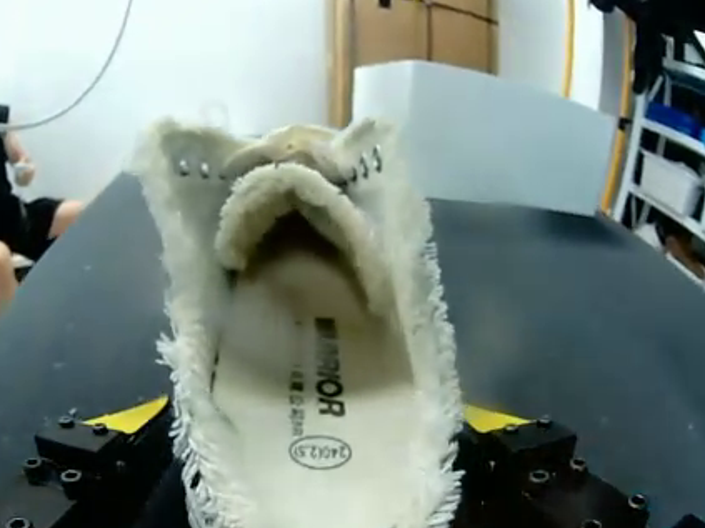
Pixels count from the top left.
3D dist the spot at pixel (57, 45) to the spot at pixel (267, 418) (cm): 185.2
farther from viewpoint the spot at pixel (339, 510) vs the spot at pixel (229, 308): spot at pixel (229, 308)
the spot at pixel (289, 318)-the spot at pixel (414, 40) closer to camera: spot at pixel (289, 318)
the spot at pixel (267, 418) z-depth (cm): 9.2
